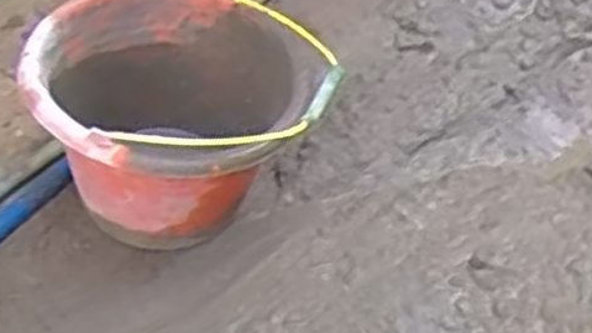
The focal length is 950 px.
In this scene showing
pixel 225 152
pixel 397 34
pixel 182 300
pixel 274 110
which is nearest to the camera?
pixel 225 152

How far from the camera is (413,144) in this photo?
1.226m

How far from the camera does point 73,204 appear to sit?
107.8cm

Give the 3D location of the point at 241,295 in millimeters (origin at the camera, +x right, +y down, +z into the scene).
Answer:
(-57, 134, 983)

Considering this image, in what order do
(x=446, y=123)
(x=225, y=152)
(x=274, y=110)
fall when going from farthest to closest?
(x=446, y=123) → (x=274, y=110) → (x=225, y=152)

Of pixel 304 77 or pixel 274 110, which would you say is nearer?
pixel 304 77

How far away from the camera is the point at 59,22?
101.2cm

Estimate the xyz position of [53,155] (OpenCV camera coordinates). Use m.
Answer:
(-0.298, -0.014, 1.150)

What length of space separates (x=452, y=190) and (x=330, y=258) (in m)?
0.187

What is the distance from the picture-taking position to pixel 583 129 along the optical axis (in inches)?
52.46

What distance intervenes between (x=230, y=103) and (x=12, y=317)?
0.344m

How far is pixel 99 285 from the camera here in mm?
1023

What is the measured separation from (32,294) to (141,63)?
0.288 meters

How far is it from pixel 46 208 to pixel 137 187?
0.205 m

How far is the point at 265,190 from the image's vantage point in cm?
113.6

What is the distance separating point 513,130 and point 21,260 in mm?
668

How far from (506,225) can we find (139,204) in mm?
387

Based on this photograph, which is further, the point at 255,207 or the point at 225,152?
the point at 255,207

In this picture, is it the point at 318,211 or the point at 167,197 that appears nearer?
the point at 167,197

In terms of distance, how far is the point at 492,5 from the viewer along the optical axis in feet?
4.809

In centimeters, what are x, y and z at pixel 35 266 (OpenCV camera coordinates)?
(-28.9, 11.1, 103.2)

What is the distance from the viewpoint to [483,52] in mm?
1389

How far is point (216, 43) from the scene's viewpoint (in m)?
1.094
